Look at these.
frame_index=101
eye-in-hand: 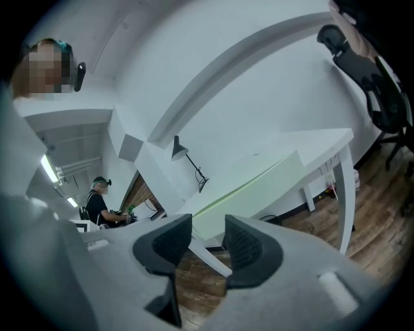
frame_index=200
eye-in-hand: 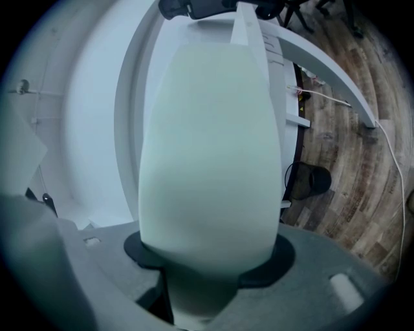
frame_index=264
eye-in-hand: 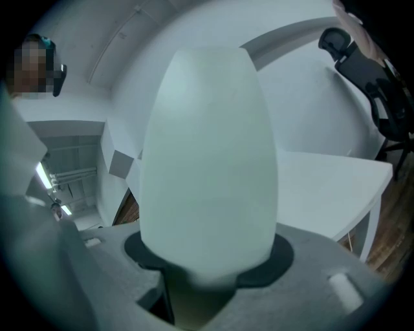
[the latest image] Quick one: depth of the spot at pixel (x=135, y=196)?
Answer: 964 millimeters
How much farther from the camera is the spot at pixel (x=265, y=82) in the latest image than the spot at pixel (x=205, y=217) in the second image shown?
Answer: 466 millimeters
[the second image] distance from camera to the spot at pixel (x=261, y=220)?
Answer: 53 millimeters
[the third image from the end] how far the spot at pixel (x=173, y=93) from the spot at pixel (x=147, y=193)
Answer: 1571 millimeters
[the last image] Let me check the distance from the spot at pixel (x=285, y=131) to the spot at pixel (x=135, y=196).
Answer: 1544 millimeters
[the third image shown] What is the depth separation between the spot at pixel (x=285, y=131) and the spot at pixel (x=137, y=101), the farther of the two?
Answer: 236 millimeters
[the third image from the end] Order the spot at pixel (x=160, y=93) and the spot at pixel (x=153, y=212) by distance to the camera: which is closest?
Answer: The spot at pixel (x=160, y=93)
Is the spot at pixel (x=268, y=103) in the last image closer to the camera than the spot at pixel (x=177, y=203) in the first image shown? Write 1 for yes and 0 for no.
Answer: 1
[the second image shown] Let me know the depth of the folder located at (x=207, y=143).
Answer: 55 millimeters
